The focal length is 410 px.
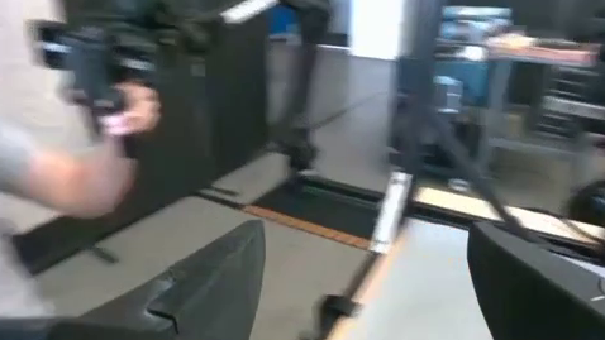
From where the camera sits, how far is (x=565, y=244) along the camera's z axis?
0.68 m

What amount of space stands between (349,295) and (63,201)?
466 millimetres

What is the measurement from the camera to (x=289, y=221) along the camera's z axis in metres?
2.33

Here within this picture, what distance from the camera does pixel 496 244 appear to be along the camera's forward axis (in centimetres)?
8.7

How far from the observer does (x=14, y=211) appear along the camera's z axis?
186.9cm

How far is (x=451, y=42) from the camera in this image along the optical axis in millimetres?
2496

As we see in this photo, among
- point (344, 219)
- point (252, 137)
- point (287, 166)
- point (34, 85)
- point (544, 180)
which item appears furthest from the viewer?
point (252, 137)

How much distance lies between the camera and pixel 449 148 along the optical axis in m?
0.68

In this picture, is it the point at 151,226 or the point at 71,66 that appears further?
the point at 151,226

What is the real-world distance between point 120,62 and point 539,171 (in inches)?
117.76

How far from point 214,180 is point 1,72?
1.42 m

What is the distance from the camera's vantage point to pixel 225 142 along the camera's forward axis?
9.487 feet

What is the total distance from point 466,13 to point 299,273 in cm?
178.7

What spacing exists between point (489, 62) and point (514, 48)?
166 millimetres

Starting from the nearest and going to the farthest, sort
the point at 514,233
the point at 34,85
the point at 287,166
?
the point at 514,233, the point at 287,166, the point at 34,85

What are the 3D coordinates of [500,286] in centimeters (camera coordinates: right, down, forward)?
(4.2, 2.5, 8.5)

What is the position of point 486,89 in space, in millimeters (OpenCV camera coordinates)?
(1131, -497, 2429)

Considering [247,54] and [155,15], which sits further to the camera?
[247,54]

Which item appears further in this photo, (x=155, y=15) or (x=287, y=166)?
(x=287, y=166)

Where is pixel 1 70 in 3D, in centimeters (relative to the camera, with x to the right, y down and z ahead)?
(-116.4, -38.9, 164.5)

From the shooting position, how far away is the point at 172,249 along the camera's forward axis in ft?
6.96

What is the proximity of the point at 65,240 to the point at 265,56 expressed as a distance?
70.88 inches

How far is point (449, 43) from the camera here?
250.6cm
